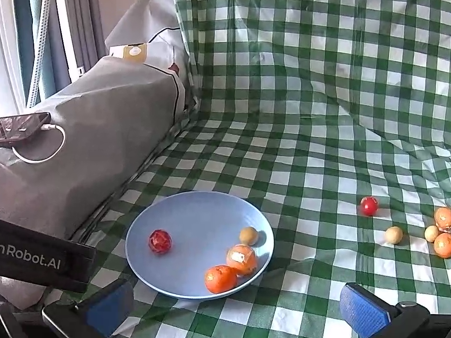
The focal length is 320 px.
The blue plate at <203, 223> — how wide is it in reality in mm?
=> 195 mm.
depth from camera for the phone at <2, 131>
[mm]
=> 363 mm.
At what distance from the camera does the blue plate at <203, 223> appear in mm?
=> 466 mm.
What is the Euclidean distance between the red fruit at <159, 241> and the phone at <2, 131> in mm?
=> 289 mm.
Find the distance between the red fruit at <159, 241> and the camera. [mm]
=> 408 mm.
